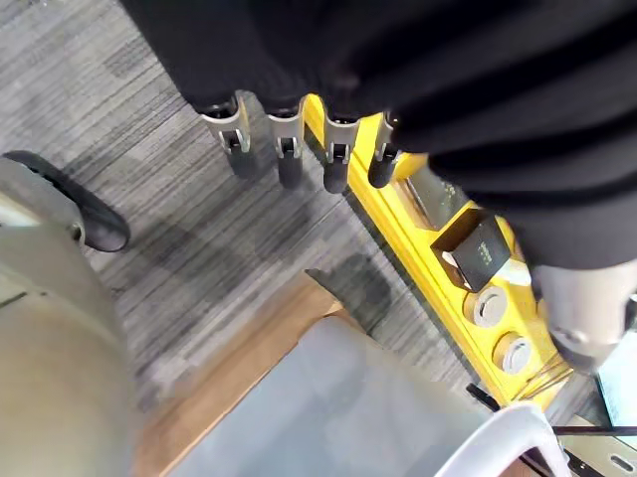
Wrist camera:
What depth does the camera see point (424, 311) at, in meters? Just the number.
0.783
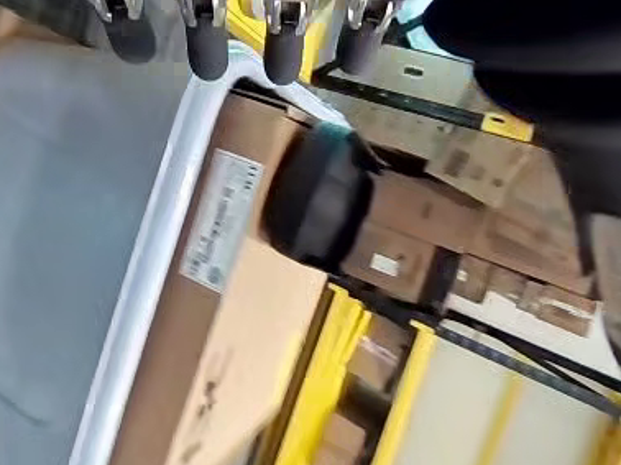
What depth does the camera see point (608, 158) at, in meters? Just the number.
0.124
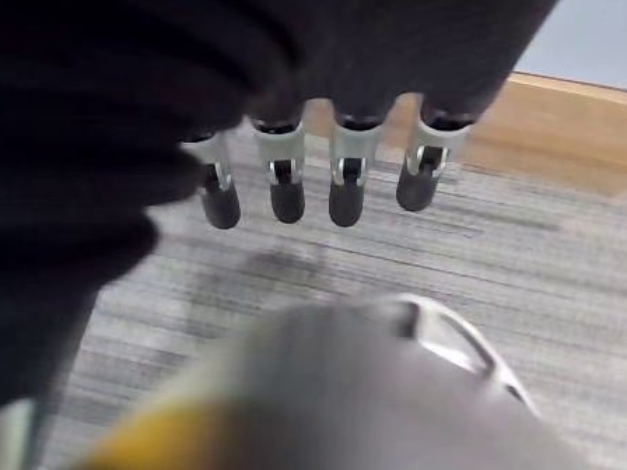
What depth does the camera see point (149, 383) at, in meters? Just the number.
0.573
